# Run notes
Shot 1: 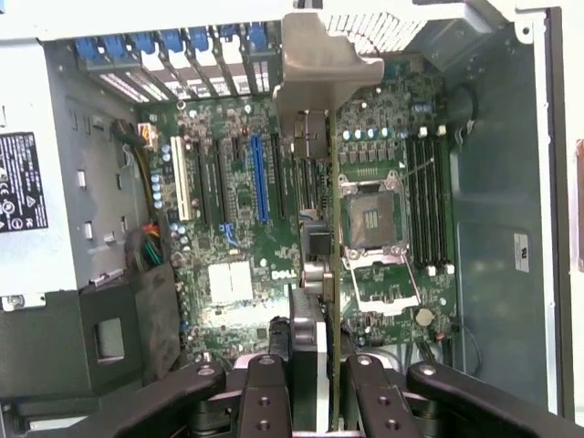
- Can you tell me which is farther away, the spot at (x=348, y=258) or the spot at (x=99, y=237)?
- The spot at (x=348, y=258)
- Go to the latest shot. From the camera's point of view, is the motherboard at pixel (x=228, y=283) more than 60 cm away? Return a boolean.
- False
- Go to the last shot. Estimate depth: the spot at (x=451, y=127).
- 37.8 cm
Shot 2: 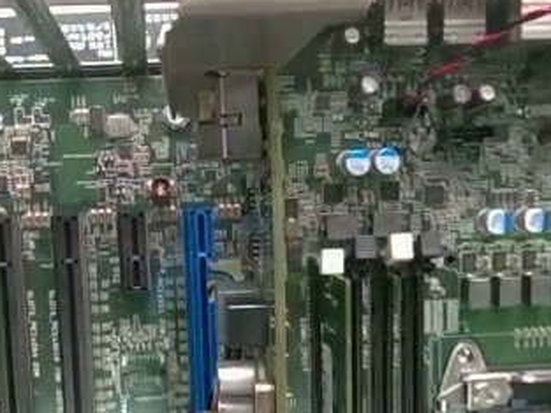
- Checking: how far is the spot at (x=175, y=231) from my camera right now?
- 22.1 cm
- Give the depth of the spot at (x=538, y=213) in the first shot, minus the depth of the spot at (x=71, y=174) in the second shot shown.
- 3.8 cm
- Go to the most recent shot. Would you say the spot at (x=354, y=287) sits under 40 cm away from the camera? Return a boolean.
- True
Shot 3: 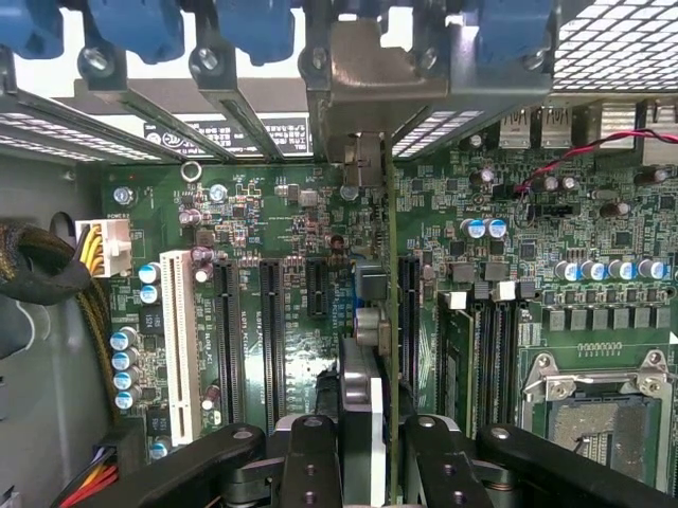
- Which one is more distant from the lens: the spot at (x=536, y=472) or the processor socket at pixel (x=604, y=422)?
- The processor socket at pixel (x=604, y=422)
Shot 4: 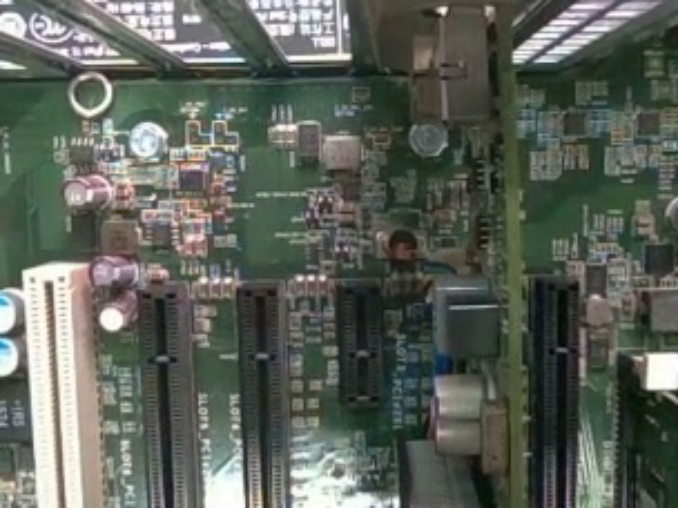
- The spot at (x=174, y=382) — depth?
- 18.8 cm
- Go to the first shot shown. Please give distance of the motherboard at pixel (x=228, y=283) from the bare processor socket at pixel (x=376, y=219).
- 17.4 cm
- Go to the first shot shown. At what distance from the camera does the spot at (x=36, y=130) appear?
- 23.3 cm
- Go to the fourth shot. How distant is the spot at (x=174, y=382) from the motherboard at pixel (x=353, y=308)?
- 4.1 cm
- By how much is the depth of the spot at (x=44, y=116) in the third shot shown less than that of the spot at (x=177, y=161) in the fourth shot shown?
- 9.2 cm
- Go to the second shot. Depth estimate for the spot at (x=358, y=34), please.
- 21.9 cm
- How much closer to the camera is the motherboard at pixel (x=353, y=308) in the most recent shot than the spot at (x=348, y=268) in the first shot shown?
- 20.8 cm
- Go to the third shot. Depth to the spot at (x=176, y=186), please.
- 18.4 cm
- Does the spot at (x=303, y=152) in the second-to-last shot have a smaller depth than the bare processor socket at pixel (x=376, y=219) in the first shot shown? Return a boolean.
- True
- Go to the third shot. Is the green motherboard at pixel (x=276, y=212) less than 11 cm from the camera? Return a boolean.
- False
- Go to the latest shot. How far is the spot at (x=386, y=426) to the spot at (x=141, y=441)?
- 5.3 cm
